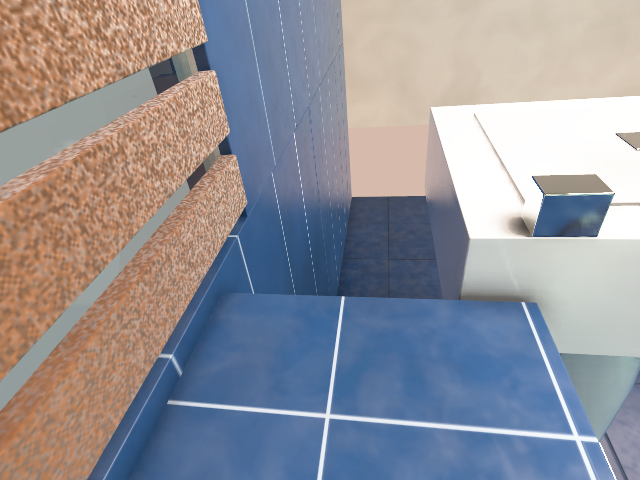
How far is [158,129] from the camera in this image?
0.323 m

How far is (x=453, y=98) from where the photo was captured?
299.4 centimetres

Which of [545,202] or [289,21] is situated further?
[289,21]

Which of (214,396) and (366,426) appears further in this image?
(214,396)

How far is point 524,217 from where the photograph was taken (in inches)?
15.64

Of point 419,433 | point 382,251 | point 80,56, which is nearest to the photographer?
point 80,56

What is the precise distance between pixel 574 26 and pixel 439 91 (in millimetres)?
954

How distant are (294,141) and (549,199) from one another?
596 mm

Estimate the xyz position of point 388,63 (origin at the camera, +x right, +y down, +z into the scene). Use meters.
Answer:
(0.535, -1.377, 2.911)

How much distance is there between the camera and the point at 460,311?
41.2 centimetres

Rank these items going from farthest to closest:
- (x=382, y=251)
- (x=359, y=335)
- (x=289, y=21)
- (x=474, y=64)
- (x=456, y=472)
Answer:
(x=474, y=64), (x=382, y=251), (x=289, y=21), (x=359, y=335), (x=456, y=472)

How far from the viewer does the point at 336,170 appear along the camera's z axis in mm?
1569

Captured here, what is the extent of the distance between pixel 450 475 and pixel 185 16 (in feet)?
1.533

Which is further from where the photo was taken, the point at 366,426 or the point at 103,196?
the point at 366,426

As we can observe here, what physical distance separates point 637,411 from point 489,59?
99.98 inches

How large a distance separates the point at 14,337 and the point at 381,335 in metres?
0.305

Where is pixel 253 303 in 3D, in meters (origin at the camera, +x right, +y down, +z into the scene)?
(-0.081, 0.077, 0.454)

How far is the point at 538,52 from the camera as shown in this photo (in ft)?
8.941

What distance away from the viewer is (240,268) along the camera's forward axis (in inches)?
21.03

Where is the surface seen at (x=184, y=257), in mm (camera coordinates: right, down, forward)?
(-133, 17, 366)

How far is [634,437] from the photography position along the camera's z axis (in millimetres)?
1042

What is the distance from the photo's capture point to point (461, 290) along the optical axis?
43.1cm

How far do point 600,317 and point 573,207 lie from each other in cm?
16.2
